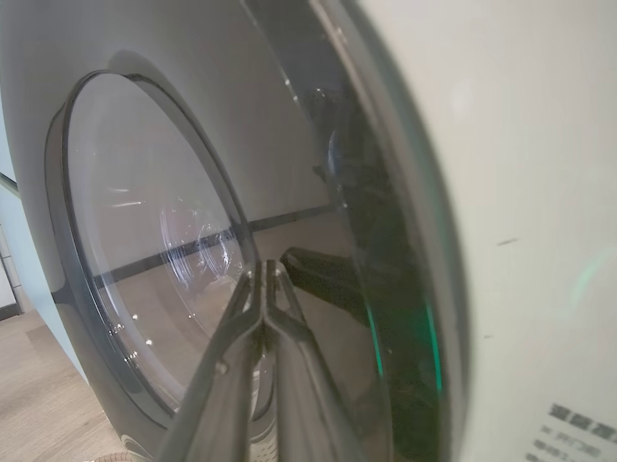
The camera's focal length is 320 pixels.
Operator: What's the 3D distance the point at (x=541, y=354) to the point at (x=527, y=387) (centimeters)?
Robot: About 1.1 cm.
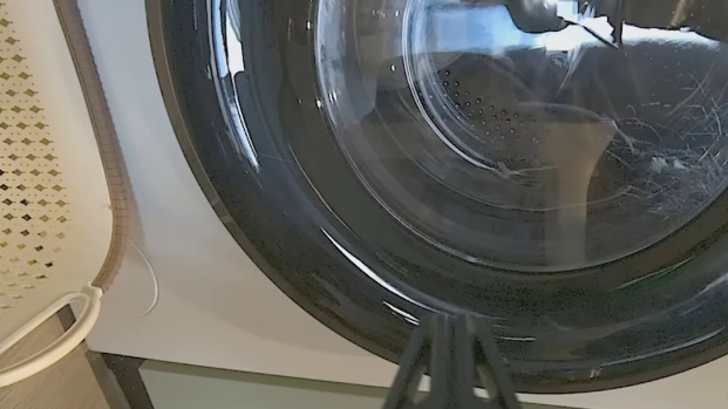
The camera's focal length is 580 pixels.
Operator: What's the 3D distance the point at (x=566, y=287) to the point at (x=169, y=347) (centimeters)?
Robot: About 39.1 cm.
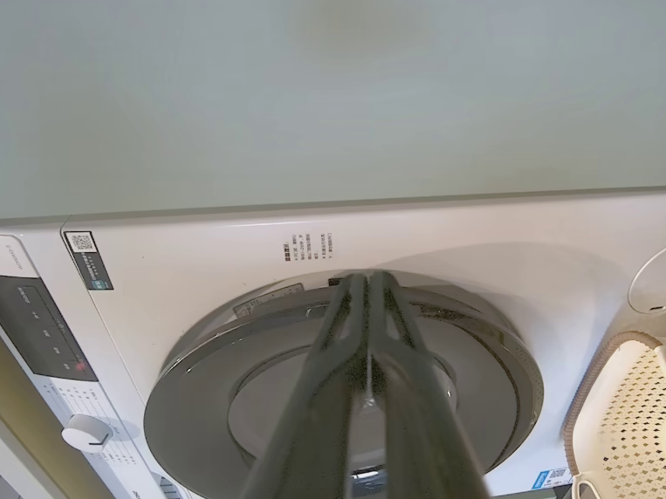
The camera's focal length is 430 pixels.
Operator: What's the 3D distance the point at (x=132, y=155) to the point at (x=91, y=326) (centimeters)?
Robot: About 20.4 cm.
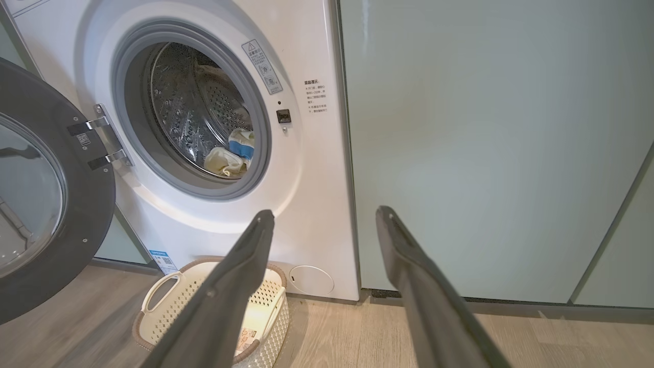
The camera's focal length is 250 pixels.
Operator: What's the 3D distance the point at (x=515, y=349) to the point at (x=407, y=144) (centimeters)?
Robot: About 49.5 cm.
